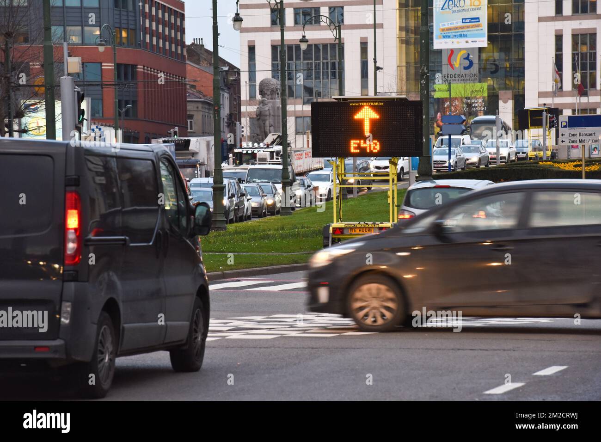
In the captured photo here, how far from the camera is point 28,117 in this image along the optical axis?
64.7 meters

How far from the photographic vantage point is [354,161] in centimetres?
4228

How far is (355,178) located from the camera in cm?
2188

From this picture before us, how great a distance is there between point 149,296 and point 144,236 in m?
0.46

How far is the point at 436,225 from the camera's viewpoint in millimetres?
12398

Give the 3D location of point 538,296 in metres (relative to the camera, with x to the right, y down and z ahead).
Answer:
(2.47, 0.78, 11.96)

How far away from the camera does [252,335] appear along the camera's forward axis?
12.6m

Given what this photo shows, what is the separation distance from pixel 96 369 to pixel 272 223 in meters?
31.1

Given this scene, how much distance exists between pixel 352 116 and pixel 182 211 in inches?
484

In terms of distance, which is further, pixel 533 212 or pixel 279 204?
pixel 279 204

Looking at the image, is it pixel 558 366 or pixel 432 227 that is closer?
pixel 558 366

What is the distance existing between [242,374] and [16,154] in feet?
9.53

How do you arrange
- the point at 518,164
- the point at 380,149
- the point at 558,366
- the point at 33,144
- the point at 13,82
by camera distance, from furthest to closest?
the point at 518,164, the point at 13,82, the point at 380,149, the point at 558,366, the point at 33,144

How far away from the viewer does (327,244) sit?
2420 cm

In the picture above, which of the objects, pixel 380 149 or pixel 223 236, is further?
pixel 223 236

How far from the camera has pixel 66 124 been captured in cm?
2052

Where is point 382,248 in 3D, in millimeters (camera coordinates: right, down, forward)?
(891, 304, 12516)

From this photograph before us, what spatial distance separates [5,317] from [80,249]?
25.3 inches

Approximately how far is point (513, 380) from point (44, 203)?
3.82 m

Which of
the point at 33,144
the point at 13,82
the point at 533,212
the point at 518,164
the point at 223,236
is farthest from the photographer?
the point at 518,164

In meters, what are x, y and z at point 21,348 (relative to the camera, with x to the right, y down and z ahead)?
(-1.80, 0.83, 7.46)

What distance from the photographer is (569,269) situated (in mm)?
11922

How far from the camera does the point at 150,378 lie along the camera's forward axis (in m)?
9.38
